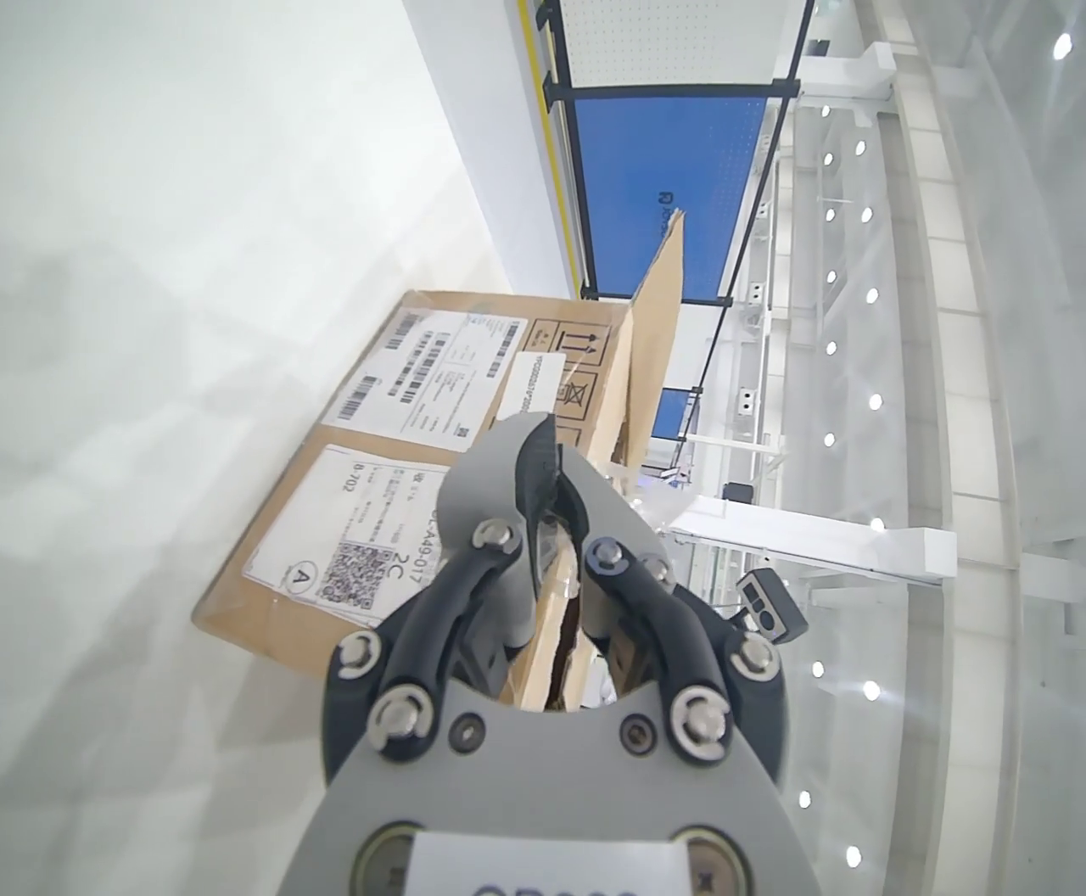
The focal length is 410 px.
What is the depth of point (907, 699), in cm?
430.4
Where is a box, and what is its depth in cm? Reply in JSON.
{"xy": [341, 542], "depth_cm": 19.1}
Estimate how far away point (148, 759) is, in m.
0.164
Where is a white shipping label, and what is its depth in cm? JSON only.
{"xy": [428, 383], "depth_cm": 23.5}
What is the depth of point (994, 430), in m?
4.476
